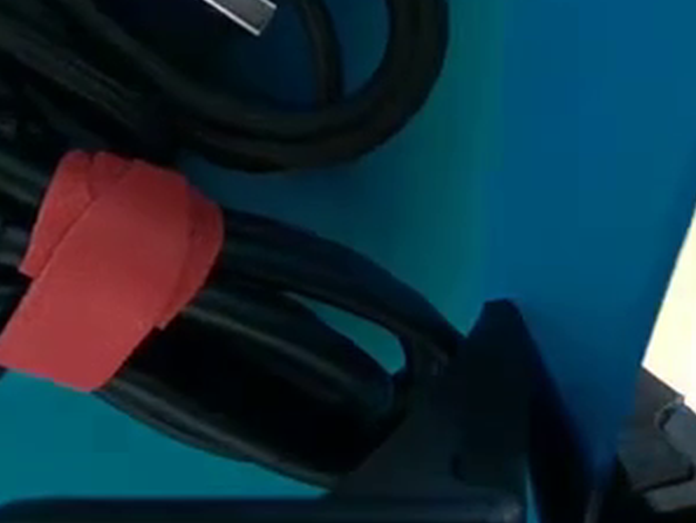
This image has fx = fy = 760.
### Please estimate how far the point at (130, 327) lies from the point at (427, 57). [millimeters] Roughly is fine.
50 mm.

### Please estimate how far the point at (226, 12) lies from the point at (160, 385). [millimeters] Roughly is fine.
49 mm.

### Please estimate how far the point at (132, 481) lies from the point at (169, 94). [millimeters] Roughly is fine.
86 mm.

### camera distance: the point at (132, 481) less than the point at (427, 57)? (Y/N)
N.

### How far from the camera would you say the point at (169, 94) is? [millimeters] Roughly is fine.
97 mm.

